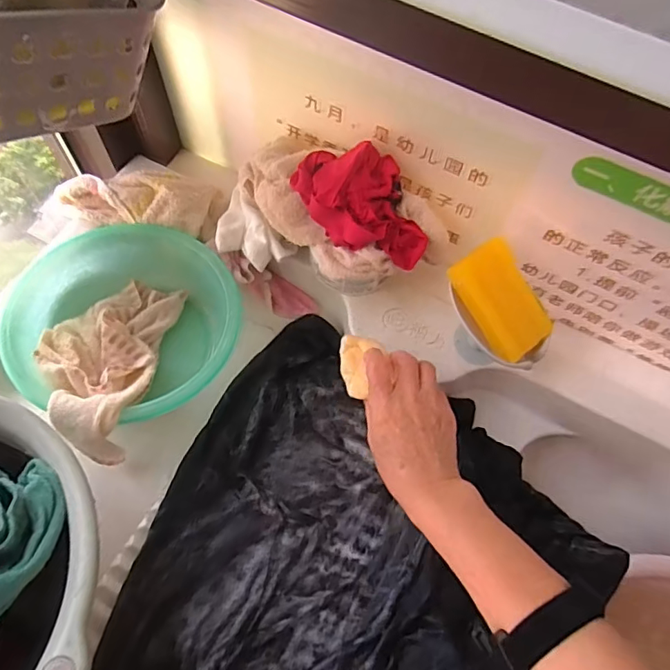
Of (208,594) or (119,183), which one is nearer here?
(208,594)

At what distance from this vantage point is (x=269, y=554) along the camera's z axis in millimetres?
474

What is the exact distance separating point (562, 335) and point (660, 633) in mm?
331

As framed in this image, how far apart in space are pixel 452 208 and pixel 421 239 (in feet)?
0.174

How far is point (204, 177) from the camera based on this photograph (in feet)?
2.185

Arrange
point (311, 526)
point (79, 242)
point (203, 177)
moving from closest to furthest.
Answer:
point (311, 526) → point (79, 242) → point (203, 177)

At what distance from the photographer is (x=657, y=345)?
530mm

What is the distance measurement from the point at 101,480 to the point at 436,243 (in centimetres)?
40.5

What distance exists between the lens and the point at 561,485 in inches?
24.72

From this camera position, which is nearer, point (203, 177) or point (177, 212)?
point (177, 212)

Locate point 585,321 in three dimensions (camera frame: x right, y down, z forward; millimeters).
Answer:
(270, -15, 552)

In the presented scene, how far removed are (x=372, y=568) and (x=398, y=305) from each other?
0.874ft

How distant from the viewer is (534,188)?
1.474 ft

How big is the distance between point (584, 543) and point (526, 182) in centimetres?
40.1

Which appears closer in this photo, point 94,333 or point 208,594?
point 208,594

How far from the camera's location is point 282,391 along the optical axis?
21.61 inches

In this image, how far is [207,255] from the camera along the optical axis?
21.86 inches

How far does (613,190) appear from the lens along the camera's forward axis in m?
0.404

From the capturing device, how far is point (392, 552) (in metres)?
0.490

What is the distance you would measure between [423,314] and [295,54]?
0.282 m

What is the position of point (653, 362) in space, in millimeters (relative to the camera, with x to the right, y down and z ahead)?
(344, 30, 555)

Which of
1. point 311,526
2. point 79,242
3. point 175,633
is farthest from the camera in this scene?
point 79,242

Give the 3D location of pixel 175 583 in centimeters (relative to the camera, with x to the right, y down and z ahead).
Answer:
(-14.1, 21.9, 45.3)
